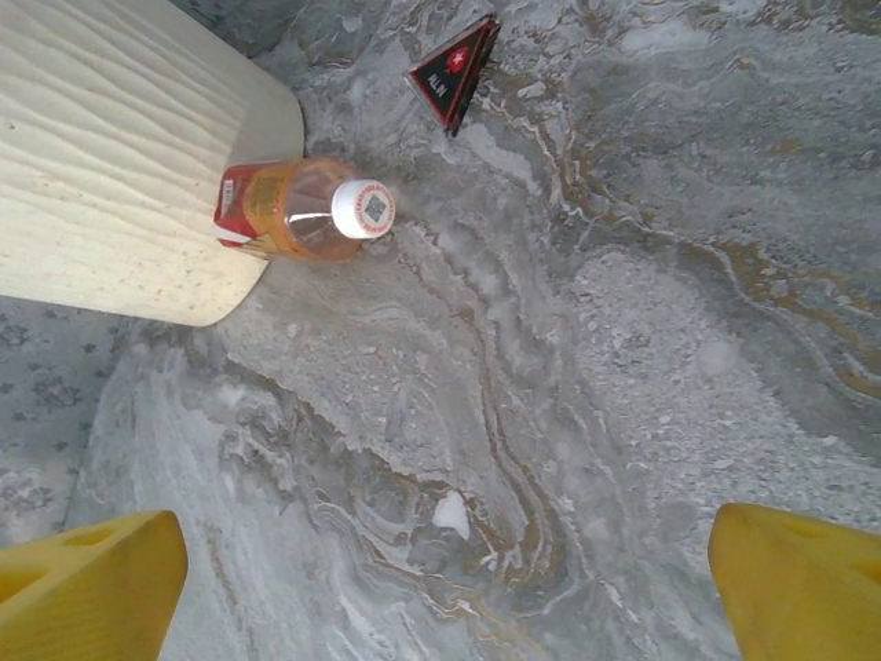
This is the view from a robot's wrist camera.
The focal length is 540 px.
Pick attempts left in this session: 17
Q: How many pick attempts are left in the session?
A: 17 pick attempts
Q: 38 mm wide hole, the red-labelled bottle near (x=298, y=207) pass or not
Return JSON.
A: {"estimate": false}
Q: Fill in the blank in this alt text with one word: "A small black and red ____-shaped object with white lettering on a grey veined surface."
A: triangle
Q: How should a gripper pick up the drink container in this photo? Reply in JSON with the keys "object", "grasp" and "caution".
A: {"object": "plastic bottle", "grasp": "close the fingers around the body, below the cap", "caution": "squeeze gently so the plastic does not buckle"}
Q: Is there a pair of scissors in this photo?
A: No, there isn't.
